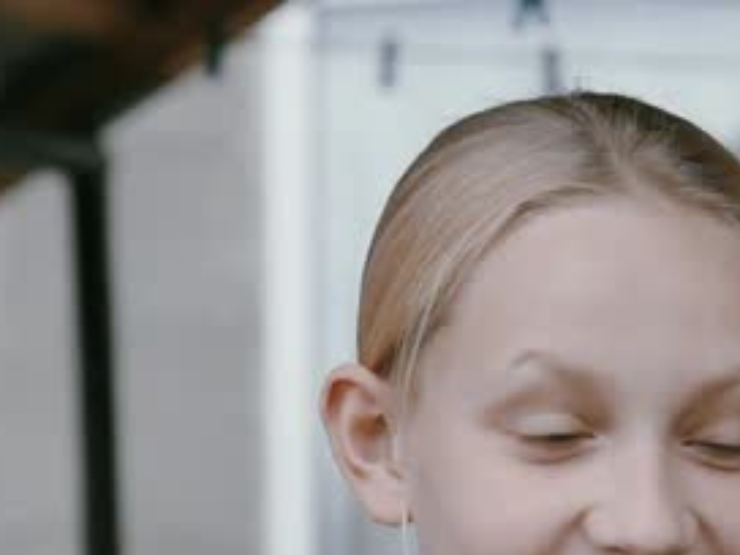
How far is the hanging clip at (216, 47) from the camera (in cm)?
212.7
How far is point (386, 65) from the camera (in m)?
2.585
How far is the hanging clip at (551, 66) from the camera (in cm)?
261.3
